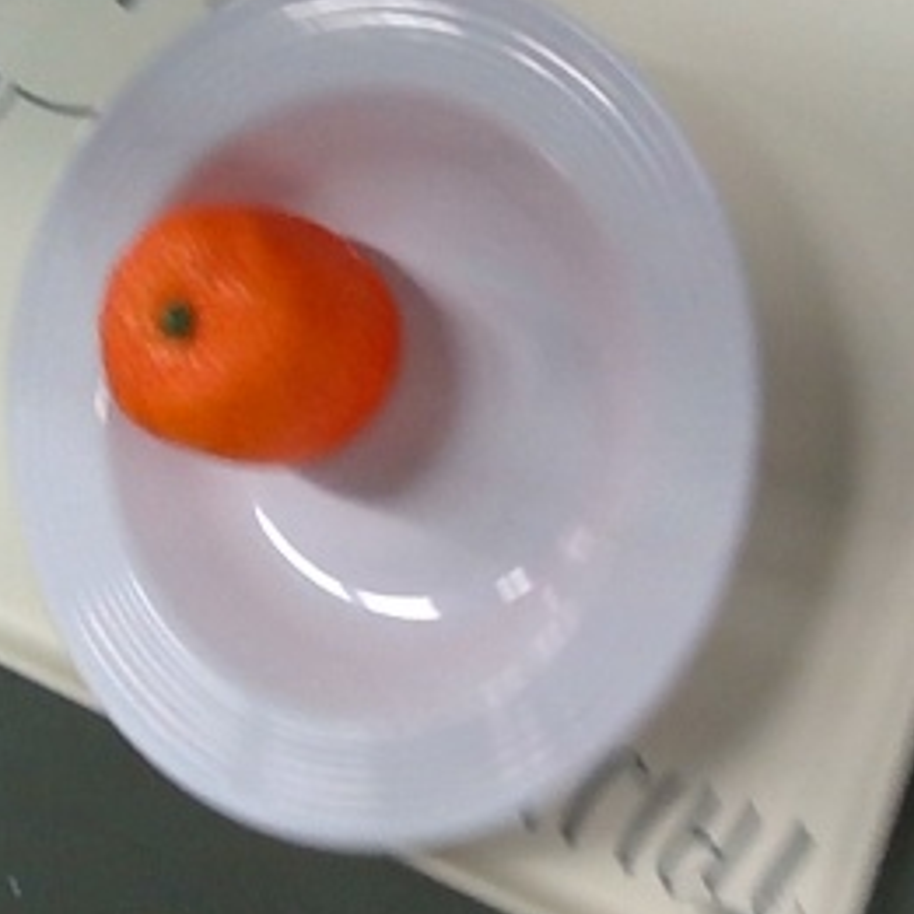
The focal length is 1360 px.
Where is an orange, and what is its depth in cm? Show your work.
Location: (253, 334)
Edge pixels: (108, 297), (393, 369)
Span in the image = √((393 - 108)² + (369 - 297)²) = 294 px
Physical span ≈ 7.1 cm
Distance = focal length × physical span / span in the image = 1360 × 7.1 / 294 = 32.8 cm
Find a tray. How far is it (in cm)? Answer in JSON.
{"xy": [898, 78], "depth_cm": 32.5}
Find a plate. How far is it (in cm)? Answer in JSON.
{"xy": [376, 649], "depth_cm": 37.7}
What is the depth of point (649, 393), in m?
0.34
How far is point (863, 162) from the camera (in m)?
0.33
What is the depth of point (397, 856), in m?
0.38
